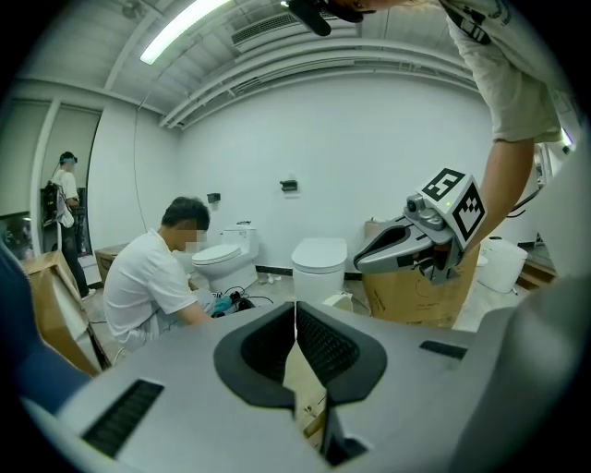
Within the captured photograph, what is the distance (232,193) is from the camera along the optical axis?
1.858m

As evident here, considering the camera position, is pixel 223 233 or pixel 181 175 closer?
pixel 223 233

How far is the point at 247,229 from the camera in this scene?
1.480 meters

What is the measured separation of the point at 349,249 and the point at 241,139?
2061mm

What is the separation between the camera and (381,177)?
1.334m

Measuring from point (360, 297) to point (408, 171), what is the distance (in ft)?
4.766

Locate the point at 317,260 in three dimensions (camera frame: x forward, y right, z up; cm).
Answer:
(85.3, 13.5, -16.2)

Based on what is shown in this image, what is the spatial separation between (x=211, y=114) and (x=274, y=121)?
1.391 metres

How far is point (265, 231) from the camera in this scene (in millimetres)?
1793

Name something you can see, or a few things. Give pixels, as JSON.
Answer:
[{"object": "bin", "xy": [337, 302]}]

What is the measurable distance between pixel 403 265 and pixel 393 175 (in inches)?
64.34

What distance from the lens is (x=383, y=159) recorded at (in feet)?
4.251

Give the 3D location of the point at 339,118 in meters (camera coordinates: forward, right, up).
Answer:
(1.341, 0.518, 1.361)

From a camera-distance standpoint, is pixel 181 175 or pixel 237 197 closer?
pixel 237 197

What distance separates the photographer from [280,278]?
5.467 ft

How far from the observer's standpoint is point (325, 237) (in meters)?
1.595

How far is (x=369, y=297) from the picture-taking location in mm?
1056

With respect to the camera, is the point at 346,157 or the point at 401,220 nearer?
the point at 401,220
